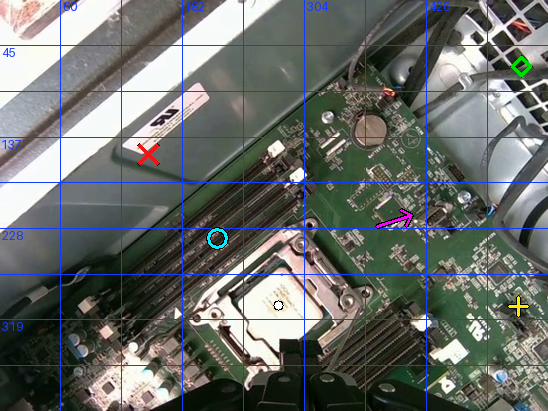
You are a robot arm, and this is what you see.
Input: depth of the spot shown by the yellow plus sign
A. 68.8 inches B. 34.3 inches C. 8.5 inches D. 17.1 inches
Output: C
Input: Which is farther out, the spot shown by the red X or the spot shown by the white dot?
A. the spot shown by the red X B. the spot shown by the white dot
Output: B
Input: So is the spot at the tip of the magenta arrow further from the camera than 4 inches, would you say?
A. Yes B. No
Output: A
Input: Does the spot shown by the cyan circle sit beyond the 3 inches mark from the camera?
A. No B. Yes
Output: B
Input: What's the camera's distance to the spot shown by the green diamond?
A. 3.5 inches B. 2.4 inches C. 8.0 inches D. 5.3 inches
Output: C
